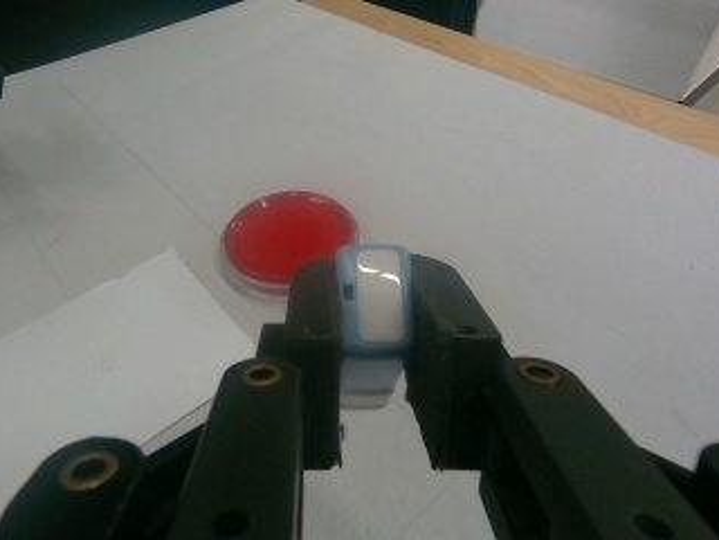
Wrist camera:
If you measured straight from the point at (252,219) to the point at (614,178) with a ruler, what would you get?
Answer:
24.2cm
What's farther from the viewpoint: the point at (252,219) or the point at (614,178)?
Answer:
The point at (614,178)
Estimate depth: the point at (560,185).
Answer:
33.4cm
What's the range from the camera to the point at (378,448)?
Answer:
20.9cm
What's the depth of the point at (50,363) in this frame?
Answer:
23.7cm
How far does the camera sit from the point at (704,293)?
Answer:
26.8cm
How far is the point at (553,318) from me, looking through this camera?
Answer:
25.8cm
